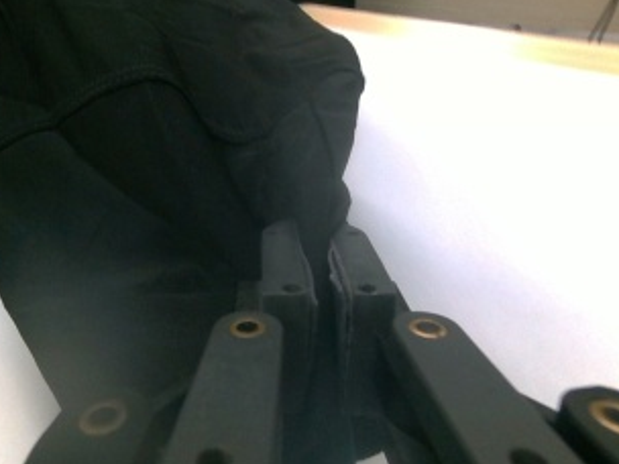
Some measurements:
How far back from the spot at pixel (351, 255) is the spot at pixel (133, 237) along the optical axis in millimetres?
41 mm

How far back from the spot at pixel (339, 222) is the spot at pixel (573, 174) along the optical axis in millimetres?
171 mm

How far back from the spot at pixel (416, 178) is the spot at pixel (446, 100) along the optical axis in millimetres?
62 mm

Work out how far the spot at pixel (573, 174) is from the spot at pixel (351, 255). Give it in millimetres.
251 mm

